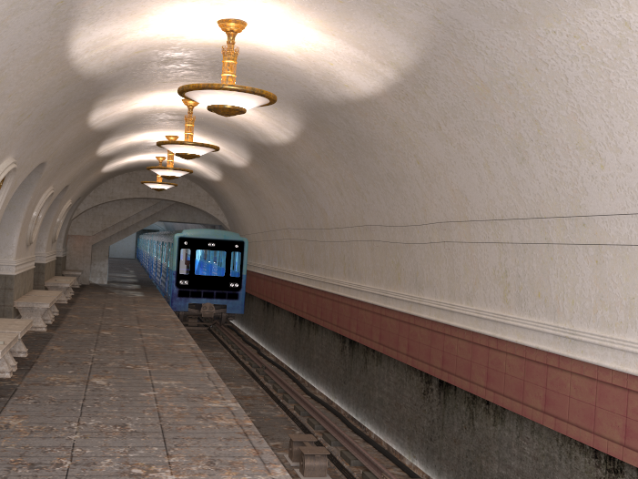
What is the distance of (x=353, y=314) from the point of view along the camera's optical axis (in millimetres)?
13399

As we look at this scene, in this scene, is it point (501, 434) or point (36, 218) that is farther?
point (36, 218)

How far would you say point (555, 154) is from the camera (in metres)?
6.65

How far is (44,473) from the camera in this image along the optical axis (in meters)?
5.88

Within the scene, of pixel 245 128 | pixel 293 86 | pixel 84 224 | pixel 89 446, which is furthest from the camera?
pixel 84 224

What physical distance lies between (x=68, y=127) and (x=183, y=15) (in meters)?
4.54

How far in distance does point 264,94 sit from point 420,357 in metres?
4.26

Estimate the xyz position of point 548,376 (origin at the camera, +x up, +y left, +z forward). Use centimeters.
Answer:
(-124, -208, 732)

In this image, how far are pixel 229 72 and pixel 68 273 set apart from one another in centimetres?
1948

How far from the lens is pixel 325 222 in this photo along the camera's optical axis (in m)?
14.8

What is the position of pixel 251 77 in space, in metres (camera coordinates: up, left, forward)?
(2.13, 0.89, 10.68)

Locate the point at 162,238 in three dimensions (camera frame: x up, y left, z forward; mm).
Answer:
(48, 5693, 29311)

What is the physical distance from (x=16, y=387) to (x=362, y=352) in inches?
228

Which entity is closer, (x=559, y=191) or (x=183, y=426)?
(x=559, y=191)

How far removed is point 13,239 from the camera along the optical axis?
13994mm

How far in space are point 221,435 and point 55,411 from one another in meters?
1.82

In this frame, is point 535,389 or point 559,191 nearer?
point 559,191

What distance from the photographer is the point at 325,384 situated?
50.0ft

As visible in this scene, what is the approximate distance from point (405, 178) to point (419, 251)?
1.01 m

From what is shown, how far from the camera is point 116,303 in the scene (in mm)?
20927

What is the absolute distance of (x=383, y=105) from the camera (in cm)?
904

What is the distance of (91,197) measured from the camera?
26.4m

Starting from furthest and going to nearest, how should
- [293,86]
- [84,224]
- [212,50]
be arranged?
1. [84,224]
2. [293,86]
3. [212,50]
